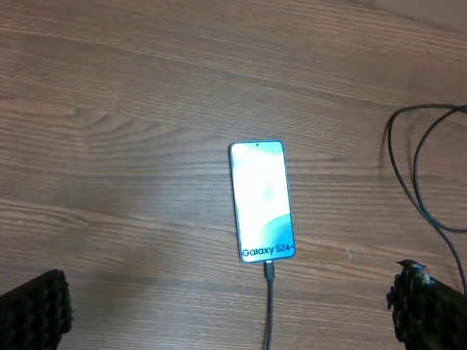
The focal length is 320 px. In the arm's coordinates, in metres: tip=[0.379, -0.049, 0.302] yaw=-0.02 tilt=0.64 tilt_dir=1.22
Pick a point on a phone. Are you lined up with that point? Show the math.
Phone: pixel (256, 156)
Where the gripper would land if it went straight down: (162, 236)
Offset right in the picture ~ 0.118 m
Offset up in the picture ~ 0.104 m
Picture right, in the arm's axes = (cos(yaw), sin(yaw)) = (cos(-0.02), sin(-0.02)) = (1.000, -0.020)
Picture up, in the arm's axes = (-sin(yaw), cos(yaw)) = (0.020, 1.000)
Move = offset right * picture right + offset up * picture up = 0.118 * (1.000, -0.020) + 0.104 * (0.020, 1.000) = (0.120, 0.102) m
New position = tip + move = (0.379, -0.049) + (0.120, 0.102) = (0.499, 0.053) m
Distance to move = sqrt(0.120**2 + 0.102**2) = 0.157 m
Lined up (within 0.02 m)? 0.157 >= 0.02, so no
